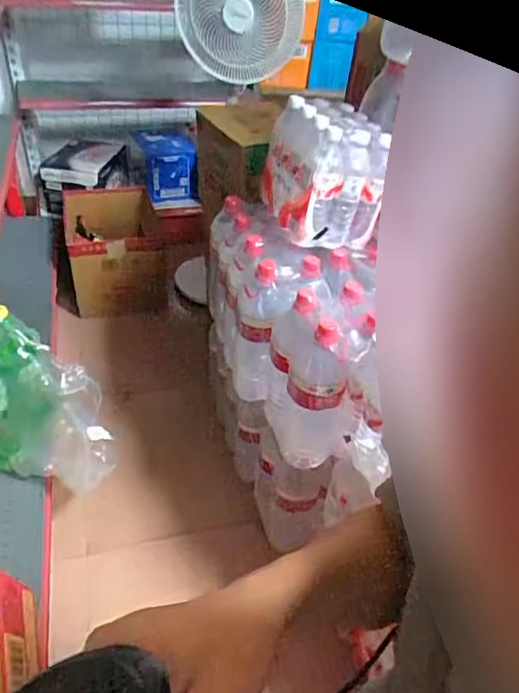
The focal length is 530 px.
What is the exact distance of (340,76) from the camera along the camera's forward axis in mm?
2337

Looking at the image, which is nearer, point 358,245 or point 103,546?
point 358,245

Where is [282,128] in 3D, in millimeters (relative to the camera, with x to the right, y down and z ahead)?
(48, -451, 1091)

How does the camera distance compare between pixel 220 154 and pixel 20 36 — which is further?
pixel 20 36

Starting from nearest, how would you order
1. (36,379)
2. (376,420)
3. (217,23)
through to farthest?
(376,420) → (36,379) → (217,23)

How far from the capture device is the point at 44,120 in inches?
85.32

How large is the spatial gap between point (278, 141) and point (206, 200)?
1.091 meters

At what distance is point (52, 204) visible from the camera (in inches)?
84.37

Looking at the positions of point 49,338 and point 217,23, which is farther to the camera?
point 49,338

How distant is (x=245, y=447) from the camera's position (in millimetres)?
1259

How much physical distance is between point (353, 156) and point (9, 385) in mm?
820

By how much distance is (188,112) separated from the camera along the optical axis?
2.190m

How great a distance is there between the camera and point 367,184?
3.360 feet

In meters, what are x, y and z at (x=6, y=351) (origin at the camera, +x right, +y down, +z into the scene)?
(-0.495, 0.009, 1.029)

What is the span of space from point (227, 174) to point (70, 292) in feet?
2.234

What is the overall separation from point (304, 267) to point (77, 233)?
1.403 metres

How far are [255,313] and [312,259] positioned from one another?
157 millimetres

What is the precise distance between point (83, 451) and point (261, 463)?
1.460 feet

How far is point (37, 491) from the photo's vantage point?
113.5 centimetres

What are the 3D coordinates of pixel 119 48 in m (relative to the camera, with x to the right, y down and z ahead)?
(-0.630, -1.339, 2.364)

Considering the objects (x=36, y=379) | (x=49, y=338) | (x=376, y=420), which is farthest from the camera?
(x=49, y=338)

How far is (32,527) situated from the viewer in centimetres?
108.4

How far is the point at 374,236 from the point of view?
112.3cm
